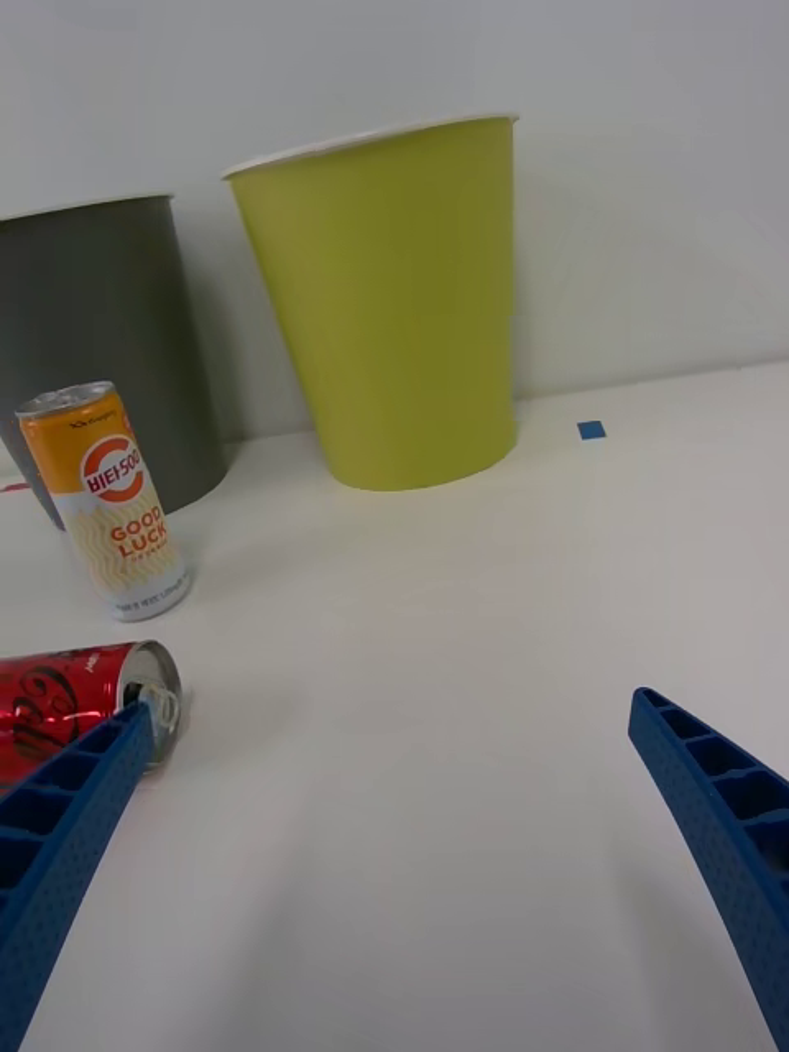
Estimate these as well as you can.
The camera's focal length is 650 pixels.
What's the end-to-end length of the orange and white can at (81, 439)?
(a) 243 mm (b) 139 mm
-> b
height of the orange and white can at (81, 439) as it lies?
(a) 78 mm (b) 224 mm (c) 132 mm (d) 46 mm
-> c
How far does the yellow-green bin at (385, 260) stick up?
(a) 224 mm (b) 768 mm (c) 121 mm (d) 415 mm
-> a
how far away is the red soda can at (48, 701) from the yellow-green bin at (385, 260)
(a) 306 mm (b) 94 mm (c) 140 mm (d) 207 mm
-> a
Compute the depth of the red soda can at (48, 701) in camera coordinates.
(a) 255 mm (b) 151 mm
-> a
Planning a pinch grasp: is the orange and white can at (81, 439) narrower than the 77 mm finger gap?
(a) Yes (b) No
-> a
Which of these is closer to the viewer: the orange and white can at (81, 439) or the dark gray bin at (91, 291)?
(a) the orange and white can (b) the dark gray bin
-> a
